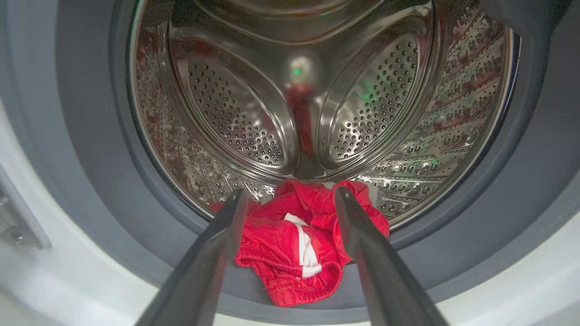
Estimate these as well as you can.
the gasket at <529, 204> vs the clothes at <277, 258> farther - The clothes
